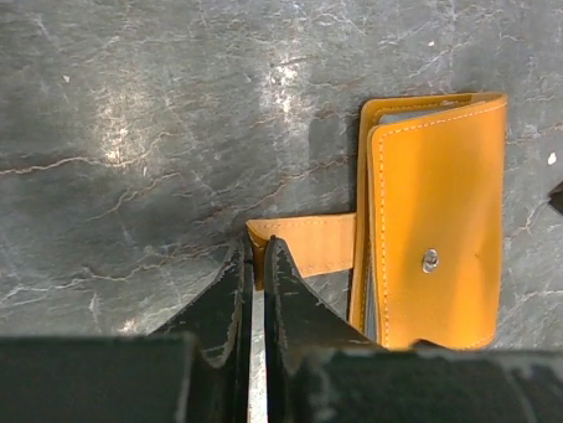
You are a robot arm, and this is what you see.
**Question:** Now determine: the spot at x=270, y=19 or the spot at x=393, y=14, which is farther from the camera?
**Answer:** It would be the spot at x=393, y=14.

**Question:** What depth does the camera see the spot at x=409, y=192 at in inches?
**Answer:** That's 6.4 inches.

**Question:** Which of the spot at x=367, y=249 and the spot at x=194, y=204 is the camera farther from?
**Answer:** The spot at x=367, y=249 is farther.

